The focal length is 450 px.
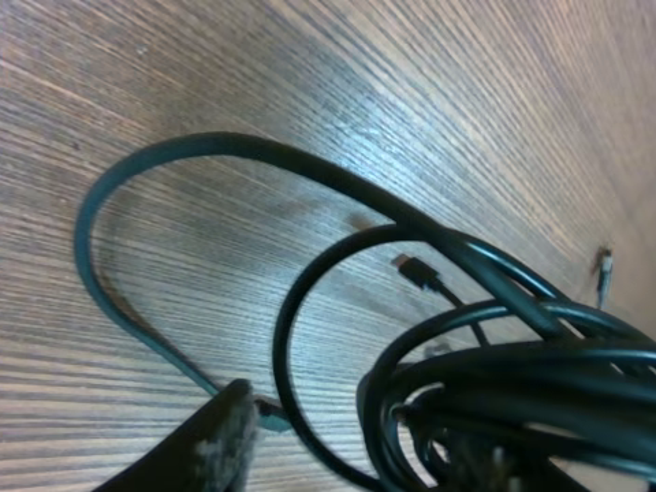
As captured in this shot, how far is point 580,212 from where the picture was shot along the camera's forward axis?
0.265 m

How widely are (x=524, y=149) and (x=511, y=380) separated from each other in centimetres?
15.4

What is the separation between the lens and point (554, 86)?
192 millimetres

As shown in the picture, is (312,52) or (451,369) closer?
(451,369)

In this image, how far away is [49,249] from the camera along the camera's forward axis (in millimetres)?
128

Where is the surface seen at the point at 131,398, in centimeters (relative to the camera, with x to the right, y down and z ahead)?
(-7.4, 5.8, 17.2)

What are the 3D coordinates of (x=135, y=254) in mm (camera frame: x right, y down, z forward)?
(-59, 3, 141)

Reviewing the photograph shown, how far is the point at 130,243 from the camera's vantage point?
0.139 metres

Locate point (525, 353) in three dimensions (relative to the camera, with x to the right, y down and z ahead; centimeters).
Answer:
(3.8, 2.1, 8.2)

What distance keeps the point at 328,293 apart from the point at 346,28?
0.346 ft

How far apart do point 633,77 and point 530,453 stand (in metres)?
0.232

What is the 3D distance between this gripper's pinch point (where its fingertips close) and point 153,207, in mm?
83

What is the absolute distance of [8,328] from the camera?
13.5cm

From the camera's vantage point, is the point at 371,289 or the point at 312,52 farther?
the point at 371,289

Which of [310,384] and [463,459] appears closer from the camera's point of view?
[463,459]

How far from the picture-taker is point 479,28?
156mm

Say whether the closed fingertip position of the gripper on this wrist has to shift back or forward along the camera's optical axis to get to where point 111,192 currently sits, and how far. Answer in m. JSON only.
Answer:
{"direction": "forward", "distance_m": 0.030}

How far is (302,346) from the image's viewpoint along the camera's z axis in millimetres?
205

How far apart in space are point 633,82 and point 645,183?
0.102 meters

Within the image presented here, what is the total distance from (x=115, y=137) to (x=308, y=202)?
0.066 meters

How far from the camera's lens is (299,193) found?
0.520 feet

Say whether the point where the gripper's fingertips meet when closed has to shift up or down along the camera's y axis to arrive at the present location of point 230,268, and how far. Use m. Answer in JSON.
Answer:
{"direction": "up", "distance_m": 0.026}

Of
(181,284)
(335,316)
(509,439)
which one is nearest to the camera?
(509,439)

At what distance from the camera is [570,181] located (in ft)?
0.791

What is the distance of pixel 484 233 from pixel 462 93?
8.4 centimetres

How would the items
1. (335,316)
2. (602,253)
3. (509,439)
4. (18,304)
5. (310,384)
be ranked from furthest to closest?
1. (602,253)
2. (310,384)
3. (335,316)
4. (18,304)
5. (509,439)

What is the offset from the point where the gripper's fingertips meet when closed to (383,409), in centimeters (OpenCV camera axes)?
(0.8, 0.3, 0.3)
